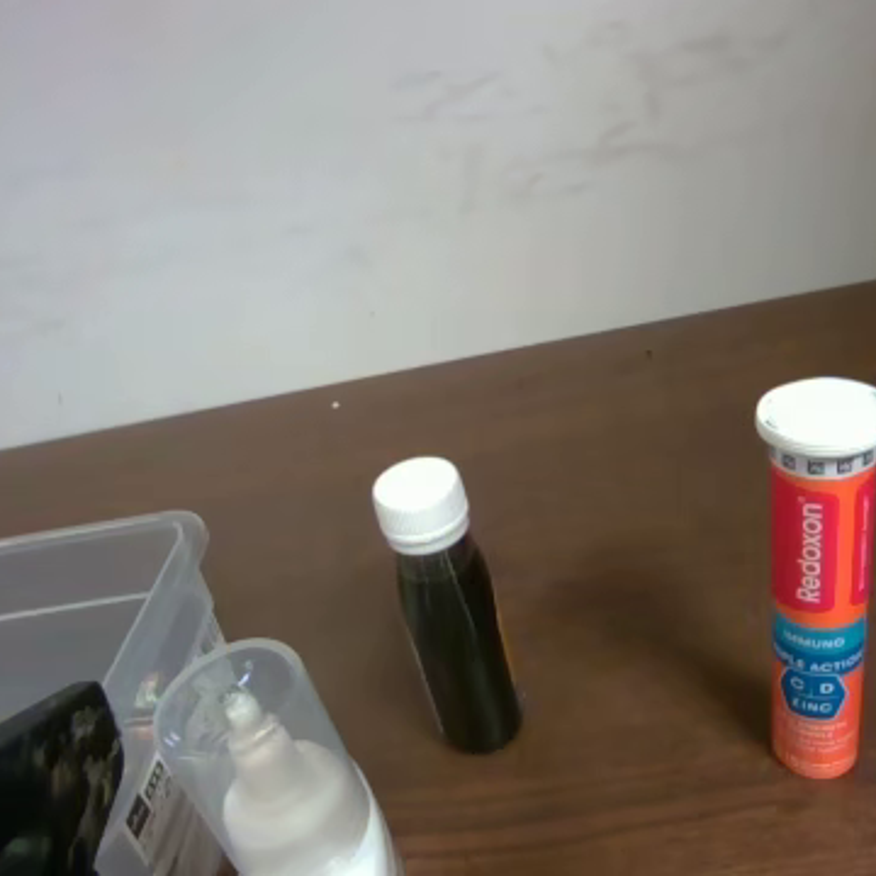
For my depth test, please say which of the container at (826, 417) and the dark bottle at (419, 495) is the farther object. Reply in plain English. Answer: In this photo, of the container at (826, 417) and the dark bottle at (419, 495), the more distant one is the dark bottle.
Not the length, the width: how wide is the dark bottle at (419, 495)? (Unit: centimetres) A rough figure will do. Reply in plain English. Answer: A gripper closing on the dark bottle at (419, 495) needs an opening of about 3 centimetres.
